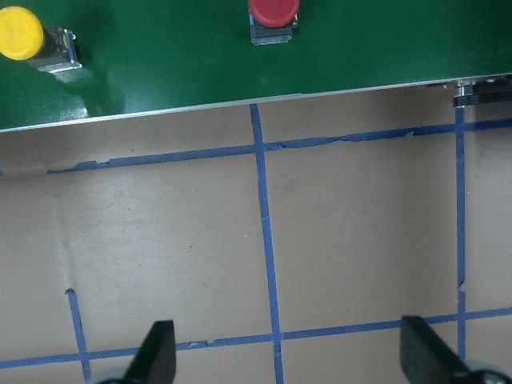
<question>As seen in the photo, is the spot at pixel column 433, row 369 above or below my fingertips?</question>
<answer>below</answer>
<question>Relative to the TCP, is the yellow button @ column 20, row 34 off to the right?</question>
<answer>no</answer>
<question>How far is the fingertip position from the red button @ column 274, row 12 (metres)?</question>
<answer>0.255 m</answer>
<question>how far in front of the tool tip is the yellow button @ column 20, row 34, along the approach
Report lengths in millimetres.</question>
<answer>147 mm</answer>
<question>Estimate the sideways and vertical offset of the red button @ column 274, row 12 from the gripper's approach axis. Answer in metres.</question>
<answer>right: 0.001 m, up: 0.189 m</answer>
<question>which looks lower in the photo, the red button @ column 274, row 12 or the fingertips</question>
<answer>the fingertips</answer>
